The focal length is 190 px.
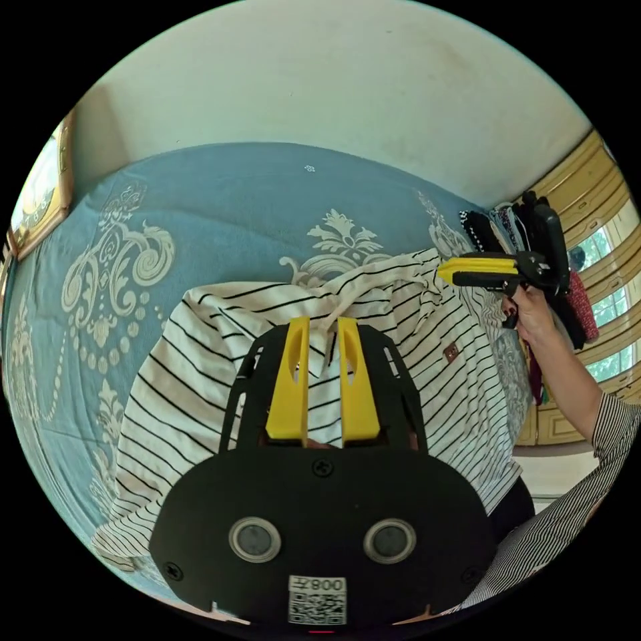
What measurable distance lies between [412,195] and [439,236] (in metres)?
0.15

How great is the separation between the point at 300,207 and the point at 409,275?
217mm

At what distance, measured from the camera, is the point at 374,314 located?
250 millimetres

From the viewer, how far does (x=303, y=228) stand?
0.848ft

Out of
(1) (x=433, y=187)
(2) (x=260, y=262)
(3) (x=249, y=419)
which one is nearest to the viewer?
(3) (x=249, y=419)

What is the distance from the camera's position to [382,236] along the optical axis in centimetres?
31.1

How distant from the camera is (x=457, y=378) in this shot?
10.58 inches

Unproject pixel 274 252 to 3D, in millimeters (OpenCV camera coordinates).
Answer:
(-65, -98, 232)

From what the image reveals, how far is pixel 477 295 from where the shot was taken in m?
0.39

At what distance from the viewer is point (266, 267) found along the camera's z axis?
22.3 centimetres

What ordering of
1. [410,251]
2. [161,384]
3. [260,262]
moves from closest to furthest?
[161,384] < [260,262] < [410,251]

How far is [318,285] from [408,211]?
0.35 metres

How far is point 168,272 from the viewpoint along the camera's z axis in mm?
181

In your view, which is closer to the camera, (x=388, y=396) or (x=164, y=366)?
(x=388, y=396)

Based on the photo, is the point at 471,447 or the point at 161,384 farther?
the point at 471,447

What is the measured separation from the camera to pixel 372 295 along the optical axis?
0.26m

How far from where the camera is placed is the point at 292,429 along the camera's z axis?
0.203 ft

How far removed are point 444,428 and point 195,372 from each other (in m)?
0.34

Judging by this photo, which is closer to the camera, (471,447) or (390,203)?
(471,447)

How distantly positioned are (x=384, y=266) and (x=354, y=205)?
0.14 meters

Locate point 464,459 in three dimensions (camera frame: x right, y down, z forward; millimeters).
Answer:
(257, 243, 229)

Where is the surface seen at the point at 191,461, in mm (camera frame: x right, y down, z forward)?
(-129, 131, 126)
